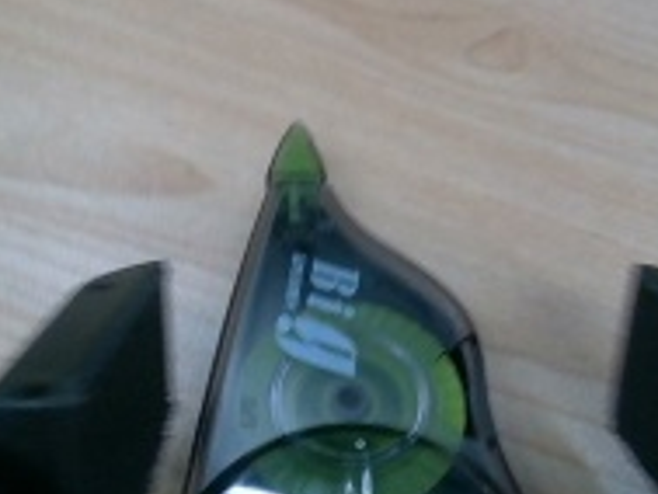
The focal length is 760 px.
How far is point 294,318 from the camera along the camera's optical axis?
0.350ft

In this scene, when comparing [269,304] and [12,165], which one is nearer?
[269,304]

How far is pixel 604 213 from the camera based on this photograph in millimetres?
138

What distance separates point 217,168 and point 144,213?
1.6 cm

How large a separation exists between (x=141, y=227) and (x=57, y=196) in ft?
0.056

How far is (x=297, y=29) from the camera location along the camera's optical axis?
0.162 metres

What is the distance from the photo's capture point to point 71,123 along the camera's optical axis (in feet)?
0.475

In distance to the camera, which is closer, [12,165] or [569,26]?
[12,165]

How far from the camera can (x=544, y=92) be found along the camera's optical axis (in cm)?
15.5

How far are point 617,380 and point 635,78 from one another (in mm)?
74

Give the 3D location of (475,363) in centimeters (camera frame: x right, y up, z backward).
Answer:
(2.1, -1.7, -10.7)

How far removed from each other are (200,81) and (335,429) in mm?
83

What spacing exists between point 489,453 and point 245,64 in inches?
3.72

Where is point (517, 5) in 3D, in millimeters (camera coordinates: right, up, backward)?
(41, 53, -169)

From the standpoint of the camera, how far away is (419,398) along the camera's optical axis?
0.100m

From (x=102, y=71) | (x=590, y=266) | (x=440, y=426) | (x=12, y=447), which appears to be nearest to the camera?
(x=12, y=447)

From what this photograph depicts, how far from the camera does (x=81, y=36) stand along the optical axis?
0.158 m

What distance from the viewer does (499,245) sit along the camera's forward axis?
5.23 inches

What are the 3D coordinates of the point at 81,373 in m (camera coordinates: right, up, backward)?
(-0.023, -0.012, -0.068)

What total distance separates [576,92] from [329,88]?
0.164ft

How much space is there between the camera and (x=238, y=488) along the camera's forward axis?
0.305 feet

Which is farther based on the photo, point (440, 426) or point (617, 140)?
point (617, 140)

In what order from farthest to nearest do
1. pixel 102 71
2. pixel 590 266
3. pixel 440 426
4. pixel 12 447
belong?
pixel 102 71, pixel 590 266, pixel 440 426, pixel 12 447
